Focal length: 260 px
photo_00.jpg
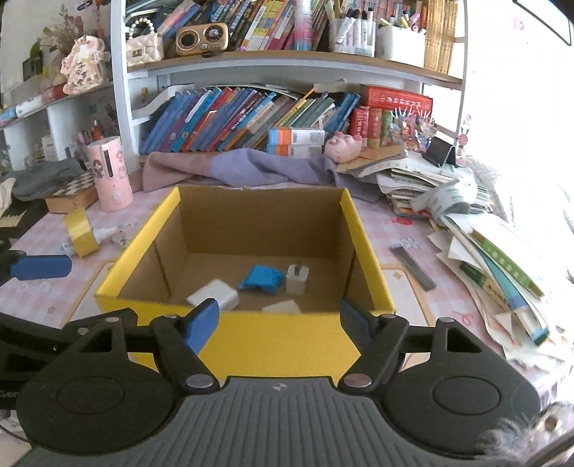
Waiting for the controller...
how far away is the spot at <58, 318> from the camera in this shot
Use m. Approximately 0.290 m.
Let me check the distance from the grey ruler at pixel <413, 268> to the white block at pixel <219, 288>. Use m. Around 0.306 m.
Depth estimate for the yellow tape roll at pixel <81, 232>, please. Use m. Somewhere near 0.374 m.
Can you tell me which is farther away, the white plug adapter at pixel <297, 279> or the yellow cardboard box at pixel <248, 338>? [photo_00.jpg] The farther one is the white plug adapter.
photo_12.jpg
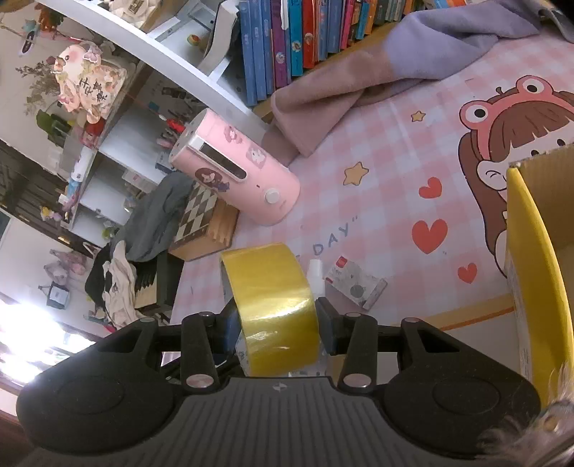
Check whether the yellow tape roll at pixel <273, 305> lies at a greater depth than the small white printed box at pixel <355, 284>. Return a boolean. False
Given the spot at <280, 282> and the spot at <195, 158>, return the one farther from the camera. It's the spot at <195, 158>.
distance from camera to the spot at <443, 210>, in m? Estimated at 0.210 m.
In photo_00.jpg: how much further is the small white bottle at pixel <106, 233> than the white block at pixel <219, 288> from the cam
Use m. Close to 0.102 m.
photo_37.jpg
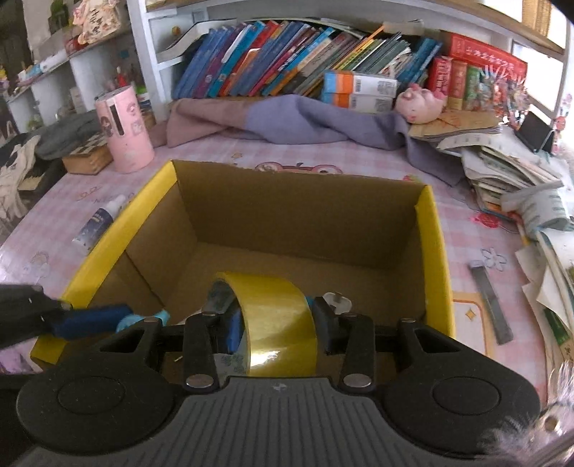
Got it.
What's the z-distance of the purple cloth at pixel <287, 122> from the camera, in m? Roughly 0.475 m from the viewpoint.
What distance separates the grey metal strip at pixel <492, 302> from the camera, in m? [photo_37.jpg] I'd say 0.234 m.
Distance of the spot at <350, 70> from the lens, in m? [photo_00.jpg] The depth is 0.727 m.
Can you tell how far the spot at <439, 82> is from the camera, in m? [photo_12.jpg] Depth: 0.262 m.
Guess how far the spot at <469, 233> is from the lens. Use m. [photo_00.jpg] 0.376 m or so.
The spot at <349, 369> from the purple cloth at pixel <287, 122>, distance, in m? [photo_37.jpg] Approximately 0.486 m.
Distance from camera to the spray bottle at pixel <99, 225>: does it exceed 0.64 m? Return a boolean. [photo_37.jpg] False
